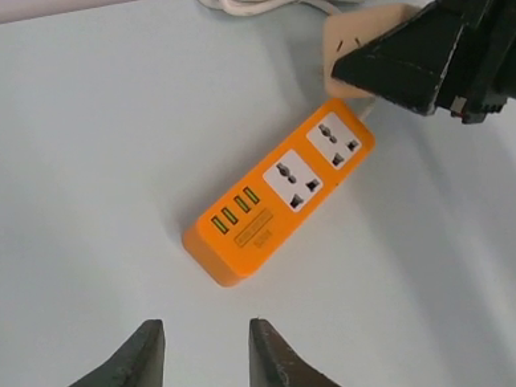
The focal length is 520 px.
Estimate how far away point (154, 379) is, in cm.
11.9
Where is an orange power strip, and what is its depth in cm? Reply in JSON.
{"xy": [236, 235], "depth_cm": 32.8}
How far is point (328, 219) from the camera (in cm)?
38.8
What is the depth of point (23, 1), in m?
0.332
